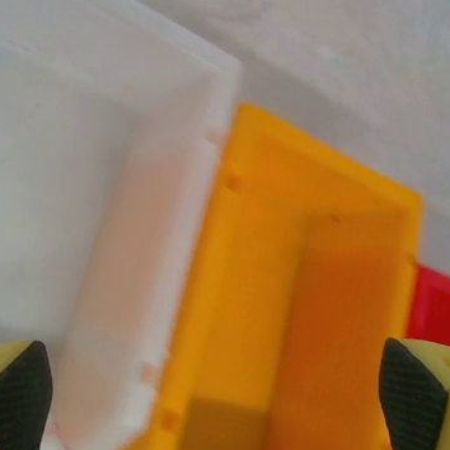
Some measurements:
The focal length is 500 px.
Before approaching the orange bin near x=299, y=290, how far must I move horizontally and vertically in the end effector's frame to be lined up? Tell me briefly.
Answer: You'd move 5.2 cm right and 11.7 cm down.
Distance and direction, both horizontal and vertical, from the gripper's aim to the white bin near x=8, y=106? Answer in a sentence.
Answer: For the TCP to aim directly at the white bin near x=8, y=106, the required in-plane correction is 9.3 cm left and 0.3 cm up.
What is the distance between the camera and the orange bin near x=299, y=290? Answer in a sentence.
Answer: The orange bin near x=299, y=290 appears at a camera distance of 29.6 cm.
